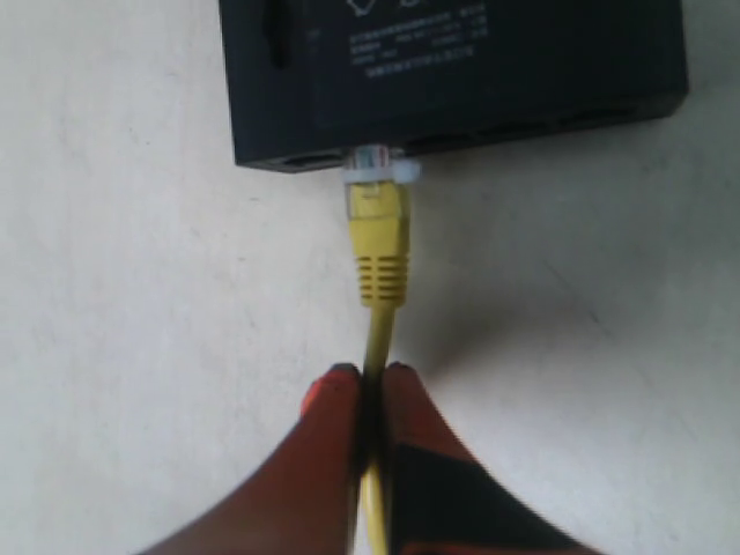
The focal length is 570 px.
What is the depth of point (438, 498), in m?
0.070
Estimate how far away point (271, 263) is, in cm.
14.4
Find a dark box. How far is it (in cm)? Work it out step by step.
Location: (332, 75)
Opposite edges: (229, 86), (687, 86)
Span in the image = 687 − 229 = 458 px
Real span ≈ 8.3 cm
Depth = focal length × real span / span in the image = 570 × 8.3 / 458 = 10.3 cm
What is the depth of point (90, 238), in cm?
16.7
